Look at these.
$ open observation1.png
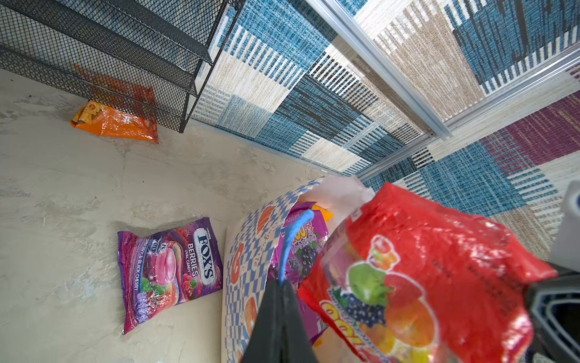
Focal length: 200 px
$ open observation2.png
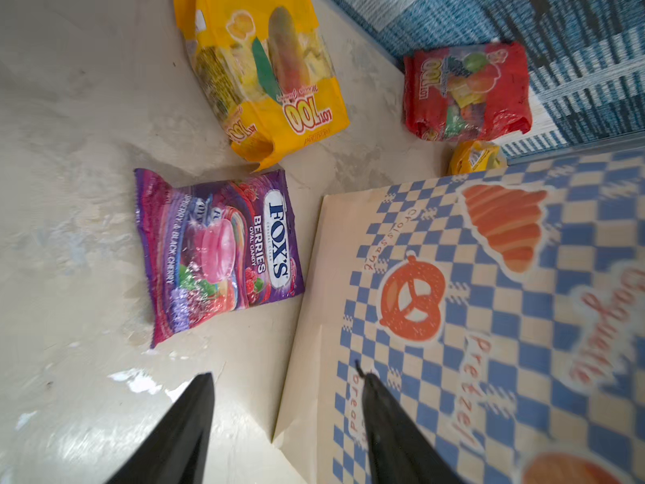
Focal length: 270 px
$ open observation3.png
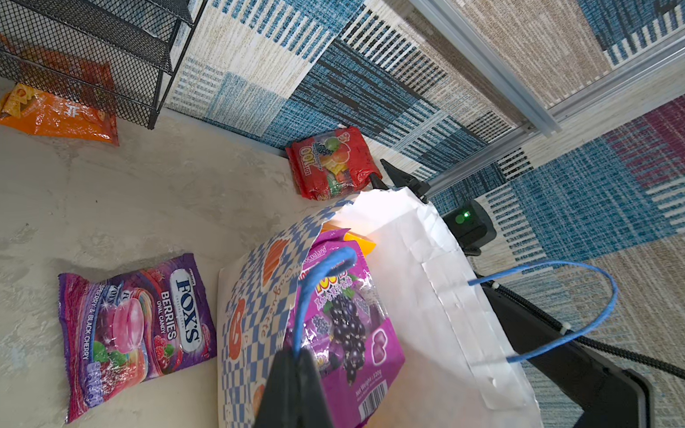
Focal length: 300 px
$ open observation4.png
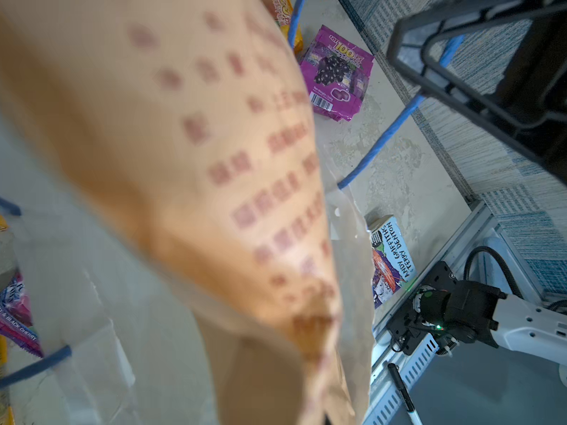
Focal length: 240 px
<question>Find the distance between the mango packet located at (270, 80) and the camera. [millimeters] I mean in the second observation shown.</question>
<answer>Somewhere near 248 mm.</answer>
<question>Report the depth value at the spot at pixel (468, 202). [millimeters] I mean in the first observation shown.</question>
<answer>647 mm or so.</answer>
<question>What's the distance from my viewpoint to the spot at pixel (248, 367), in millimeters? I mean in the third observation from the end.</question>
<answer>Its depth is about 281 mm.</answer>
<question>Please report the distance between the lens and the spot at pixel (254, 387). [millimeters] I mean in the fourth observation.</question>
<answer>Close to 73 mm.</answer>
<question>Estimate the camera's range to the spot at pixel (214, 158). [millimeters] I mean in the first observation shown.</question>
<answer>Looks like 530 mm.</answer>
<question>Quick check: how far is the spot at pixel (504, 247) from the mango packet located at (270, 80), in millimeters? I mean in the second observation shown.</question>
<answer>Best guess: 225 mm.</answer>
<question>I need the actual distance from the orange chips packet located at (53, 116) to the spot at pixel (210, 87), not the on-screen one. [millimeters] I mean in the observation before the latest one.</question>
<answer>Around 242 mm.</answer>
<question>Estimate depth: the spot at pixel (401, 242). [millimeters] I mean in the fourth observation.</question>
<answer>The camera is 481 mm from the spot at pixel (401, 242).</answer>
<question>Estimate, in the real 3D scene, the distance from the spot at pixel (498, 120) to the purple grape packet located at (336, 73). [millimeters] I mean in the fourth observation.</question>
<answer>Best guess: 416 mm.</answer>
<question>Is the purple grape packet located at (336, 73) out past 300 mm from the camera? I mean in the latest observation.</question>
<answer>yep</answer>
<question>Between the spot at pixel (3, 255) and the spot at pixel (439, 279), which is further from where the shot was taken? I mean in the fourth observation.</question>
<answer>It would be the spot at pixel (439, 279).</answer>
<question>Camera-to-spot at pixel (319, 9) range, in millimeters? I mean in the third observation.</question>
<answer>The camera is 443 mm from the spot at pixel (319, 9).</answer>
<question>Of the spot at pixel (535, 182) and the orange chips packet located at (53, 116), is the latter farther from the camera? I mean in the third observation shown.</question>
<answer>nope</answer>
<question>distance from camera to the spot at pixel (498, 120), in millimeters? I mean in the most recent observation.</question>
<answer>That's 104 mm.</answer>
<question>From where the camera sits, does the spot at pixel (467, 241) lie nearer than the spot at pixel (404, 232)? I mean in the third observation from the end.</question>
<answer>yep</answer>
